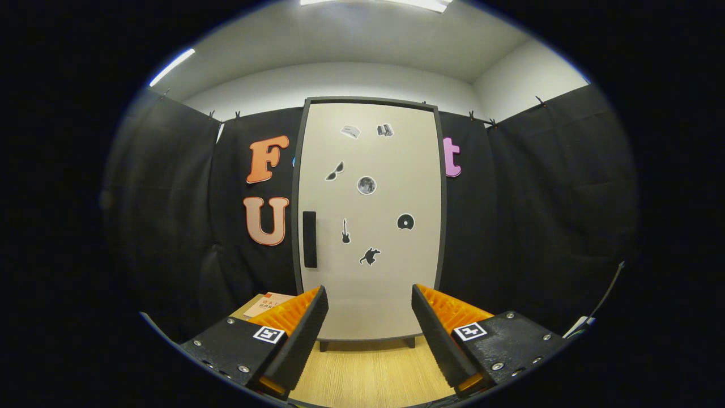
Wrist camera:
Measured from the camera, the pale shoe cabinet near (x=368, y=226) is 0.417 meters away.
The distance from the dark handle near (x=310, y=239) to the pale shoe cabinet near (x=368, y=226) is 0.134 meters.
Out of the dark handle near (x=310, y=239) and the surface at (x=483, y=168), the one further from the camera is the surface at (x=483, y=168).
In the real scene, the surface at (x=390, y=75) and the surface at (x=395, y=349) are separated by 1.893 meters, point to point.
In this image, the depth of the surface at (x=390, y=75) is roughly 1.085 meters.
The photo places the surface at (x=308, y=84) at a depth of 1.023 meters.
